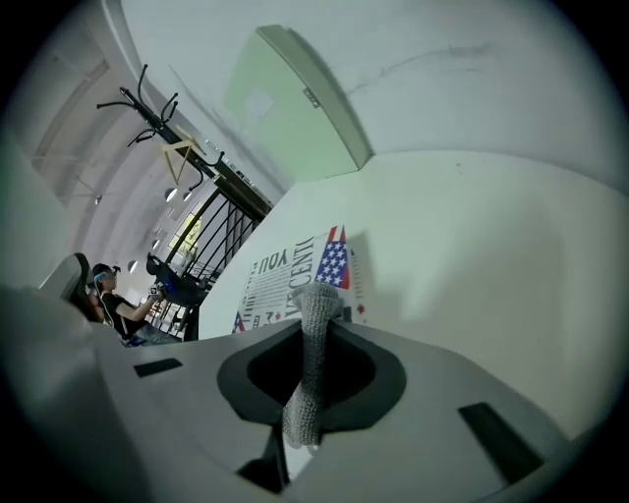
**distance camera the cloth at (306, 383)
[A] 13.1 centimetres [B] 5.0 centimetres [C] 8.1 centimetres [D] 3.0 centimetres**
[C]

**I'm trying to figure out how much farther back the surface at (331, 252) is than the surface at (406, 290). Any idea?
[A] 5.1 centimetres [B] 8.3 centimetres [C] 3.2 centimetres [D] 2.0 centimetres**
[C]

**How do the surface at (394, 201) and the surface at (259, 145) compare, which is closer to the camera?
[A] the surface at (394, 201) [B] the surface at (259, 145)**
[A]

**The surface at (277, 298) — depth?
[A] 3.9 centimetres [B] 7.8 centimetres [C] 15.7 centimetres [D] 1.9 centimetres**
[C]

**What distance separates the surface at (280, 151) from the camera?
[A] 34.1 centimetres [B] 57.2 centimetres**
[A]

